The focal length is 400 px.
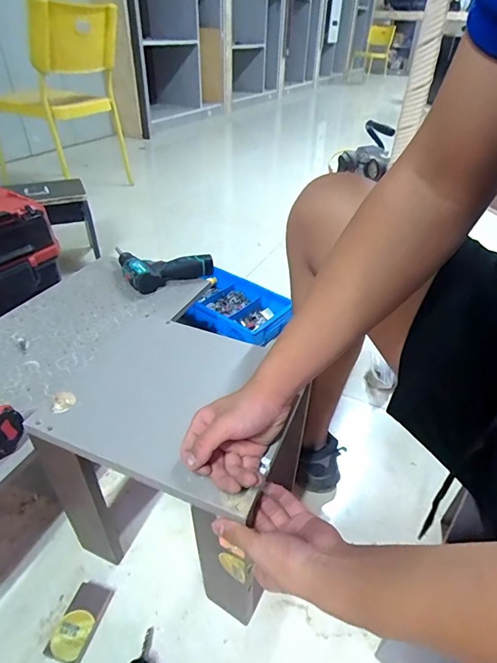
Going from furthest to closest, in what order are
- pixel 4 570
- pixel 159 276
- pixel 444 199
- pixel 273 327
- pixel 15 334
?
pixel 273 327 → pixel 159 276 → pixel 15 334 → pixel 4 570 → pixel 444 199

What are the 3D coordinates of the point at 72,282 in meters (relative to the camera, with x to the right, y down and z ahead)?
(-0.405, -0.113, 0.924)

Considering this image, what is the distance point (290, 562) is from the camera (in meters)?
0.352

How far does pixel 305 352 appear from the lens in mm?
399

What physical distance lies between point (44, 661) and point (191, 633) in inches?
7.91

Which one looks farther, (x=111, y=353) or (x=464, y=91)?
(x=111, y=353)

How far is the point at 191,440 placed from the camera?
1.426 ft

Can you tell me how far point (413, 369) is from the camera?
0.455m

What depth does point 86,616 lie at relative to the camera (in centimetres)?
58.2

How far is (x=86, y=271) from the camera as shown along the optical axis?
3.263ft

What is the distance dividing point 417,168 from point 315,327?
159 mm

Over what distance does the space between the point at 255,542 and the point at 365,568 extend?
4.03 inches

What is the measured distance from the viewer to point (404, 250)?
1.124 ft

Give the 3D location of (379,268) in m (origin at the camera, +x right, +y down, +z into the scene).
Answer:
(0.115, -0.055, 0.354)

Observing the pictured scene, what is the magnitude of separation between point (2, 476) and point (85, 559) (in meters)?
0.227

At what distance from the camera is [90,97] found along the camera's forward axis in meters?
1.902

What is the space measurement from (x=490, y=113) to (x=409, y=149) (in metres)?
0.065

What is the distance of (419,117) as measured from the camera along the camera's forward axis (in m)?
1.045

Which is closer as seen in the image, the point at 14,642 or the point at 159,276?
the point at 14,642

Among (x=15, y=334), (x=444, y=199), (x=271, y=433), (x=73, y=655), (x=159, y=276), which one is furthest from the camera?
(x=159, y=276)

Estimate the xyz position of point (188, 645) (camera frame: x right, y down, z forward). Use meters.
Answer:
(-0.086, 0.451, 0.577)

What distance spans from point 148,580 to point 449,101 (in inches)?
28.91

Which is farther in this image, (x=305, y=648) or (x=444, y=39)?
(x=444, y=39)
